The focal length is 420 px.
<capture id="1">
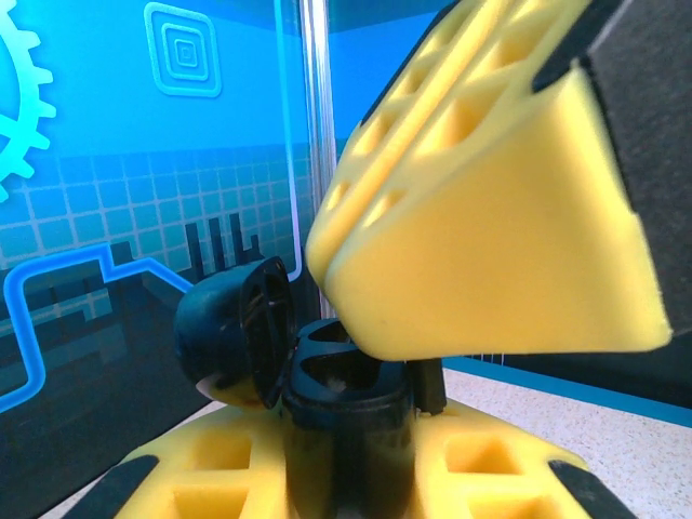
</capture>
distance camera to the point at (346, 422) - 5.8 cm
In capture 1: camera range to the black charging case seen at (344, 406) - 5.8 cm
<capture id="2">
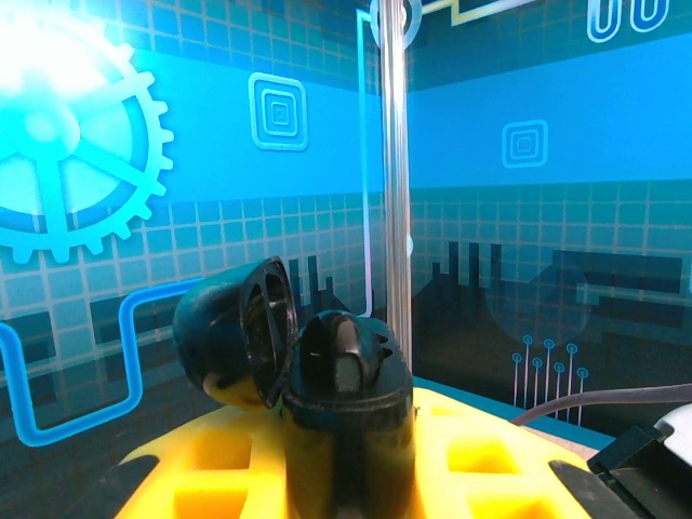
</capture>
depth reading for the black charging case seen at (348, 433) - 5.7 cm
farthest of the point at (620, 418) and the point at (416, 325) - the point at (416, 325)
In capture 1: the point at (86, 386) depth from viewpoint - 52.2 cm
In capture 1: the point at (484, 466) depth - 6.6 cm
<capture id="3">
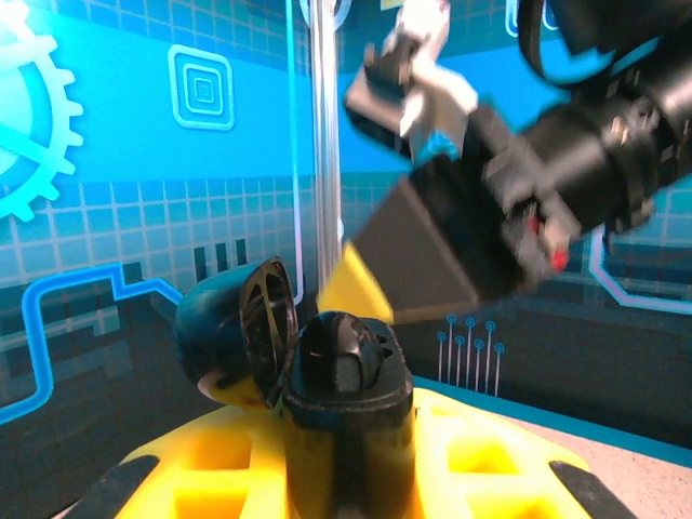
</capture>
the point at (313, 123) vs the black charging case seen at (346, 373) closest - the black charging case seen at (346, 373)
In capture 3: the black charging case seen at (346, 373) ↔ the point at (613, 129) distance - 15.4 cm
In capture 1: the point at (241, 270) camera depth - 7.8 cm
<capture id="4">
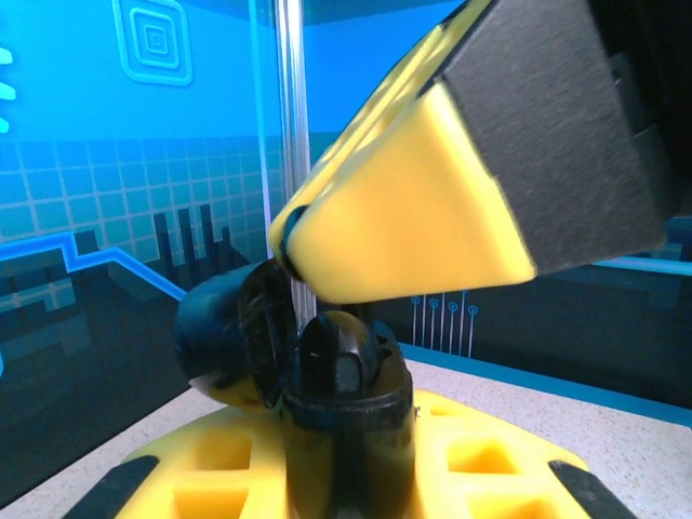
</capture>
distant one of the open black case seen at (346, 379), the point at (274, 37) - the point at (274, 37)
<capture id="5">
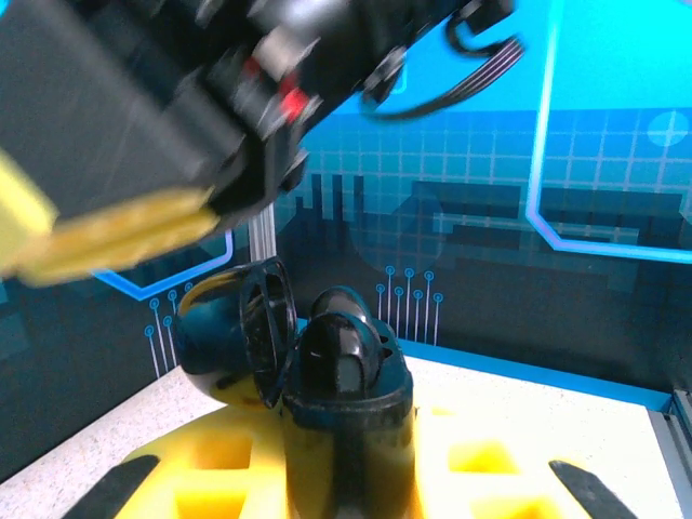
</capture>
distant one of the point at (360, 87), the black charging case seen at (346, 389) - the point at (360, 87)
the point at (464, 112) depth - 64.7 cm
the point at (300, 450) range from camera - 6.1 cm
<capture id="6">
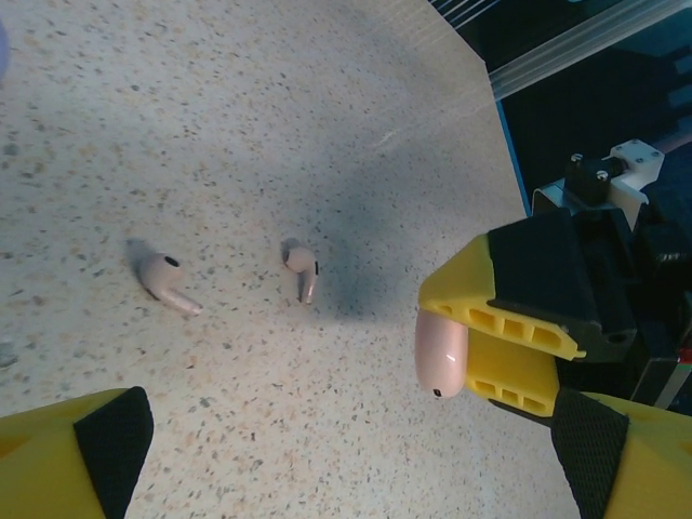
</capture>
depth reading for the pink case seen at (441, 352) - 17.5 cm
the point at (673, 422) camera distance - 7.5 cm
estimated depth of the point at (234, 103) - 23.6 cm
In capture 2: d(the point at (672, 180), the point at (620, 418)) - 37.9 cm
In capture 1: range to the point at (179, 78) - 59.1 cm
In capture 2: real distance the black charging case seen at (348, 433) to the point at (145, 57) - 59.7 cm
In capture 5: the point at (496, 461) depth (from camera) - 6.6 cm
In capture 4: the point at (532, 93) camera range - 6.4 cm
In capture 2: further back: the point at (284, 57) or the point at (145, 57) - the point at (284, 57)
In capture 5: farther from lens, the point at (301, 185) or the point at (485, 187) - the point at (301, 185)
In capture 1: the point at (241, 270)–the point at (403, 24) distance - 75.5 cm
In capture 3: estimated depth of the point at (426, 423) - 7.5 cm
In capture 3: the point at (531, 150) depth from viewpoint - 16.6 cm
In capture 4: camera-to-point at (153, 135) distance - 59.6 cm
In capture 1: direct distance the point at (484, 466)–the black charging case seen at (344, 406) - 2.7 cm
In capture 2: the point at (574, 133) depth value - 65.7 cm
